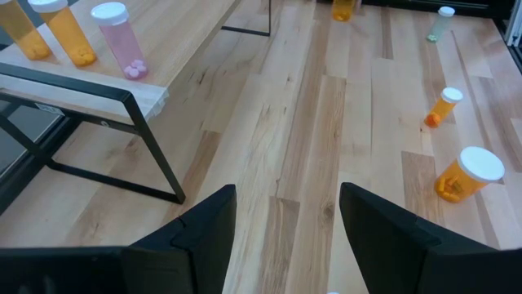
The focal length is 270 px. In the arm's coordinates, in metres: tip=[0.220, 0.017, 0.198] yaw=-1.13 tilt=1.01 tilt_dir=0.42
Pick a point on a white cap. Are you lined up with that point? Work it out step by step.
White cap: pixel (481, 164)
Spot straight below the gripper: (268, 292)
Gap right in the picture ~ 0.240 m
Gap up in the picture ~ 0.116 m
Picture right, in the arm's axes = (cos(yaw), sin(yaw)) = (cos(-1.13), sin(-1.13)) = (0.427, -0.904)
Picture up, in the arm's axes = (-sin(yaw), cos(yaw)) = (0.904, 0.427)
Move = gap right * picture right + gap up * picture up = 0.240 * (0.427, -0.904) + 0.116 * (0.904, 0.427) = (0.207, -0.167) m
Target = tip + move = (0.220, 0.017) + (0.207, -0.167) = (0.427, -0.150) m
Distance to move = sqrt(0.207**2 + (-0.167)**2) = 0.266 m
Lined up (within 0.02 m)? 0.266 >= 0.02, so no
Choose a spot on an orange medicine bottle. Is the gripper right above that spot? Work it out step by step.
Orange medicine bottle: pixel (452, 95)
Spot straight below the gripper: (268, 292)
Gap right in the picture ~ 0.261 m
Gap up in the picture ~ 0.235 m
Picture right, in the arm's axes = (cos(yaw), sin(yaw)) = (cos(-1.13), sin(-1.13)) = (0.427, -0.904)
Picture up, in the arm's axes = (-sin(yaw), cos(yaw)) = (0.904, 0.427)
Move = gap right * picture right + gap up * picture up = 0.261 * (0.427, -0.904) + 0.235 * (0.904, 0.427) = (0.324, -0.136) m
Target = tip + move = (0.220, 0.017) + (0.324, -0.136) = (0.544, -0.119) m
Distance to move = sqrt(0.324**2 + (-0.136)**2) = 0.351 m
Lined up (within 0.02 m)? 0.351 >= 0.02, so no
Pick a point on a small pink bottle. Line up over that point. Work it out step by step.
Small pink bottle: pixel (109, 13)
Spot straight below the gripper: (268, 292)
Gap right in the picture ~ -0.132 m
Gap up in the picture ~ 0.159 m
Picture right, in the arm's axes = (cos(yaw), sin(yaw)) = (cos(-1.13), sin(-1.13)) = (0.427, -0.904)
Picture up, in the arm's axes = (-sin(yaw), cos(yaw)) = (0.904, 0.427)
Move = gap right * picture right + gap up * picture up = -0.132 * (0.427, -0.904) + 0.159 * (0.904, 0.427) = (0.087, 0.187) m
Target = tip + move = (0.220, 0.017) + (0.087, 0.187) = (0.307, 0.204) m
Distance to move = sqrt(0.087**2 + 0.187**2) = 0.206 m
Lined up before moving (within 0.02 m)? 0.206 >= 0.02, so no
